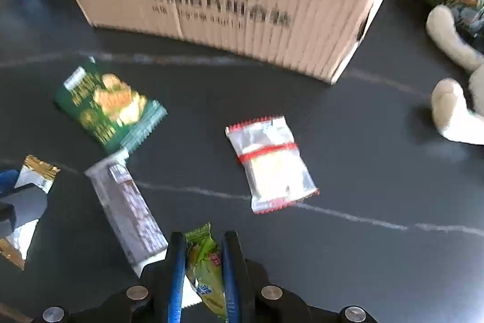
> To get the green cracker packet at pixel <120, 117> onto the white packet at pixel <277, 174>, is the required image direction down or up?
A) up
B) down
B) down
> The white packet at pixel <277, 174> doesn't move. Which way, right or left, does the green cracker packet at pixel <120, 117> need to travel in the image to reach it?
A) left
B) right
B) right
> Is the width of the green cracker packet at pixel <120, 117> greater than 29 mm?
A) Yes
B) No
A) Yes
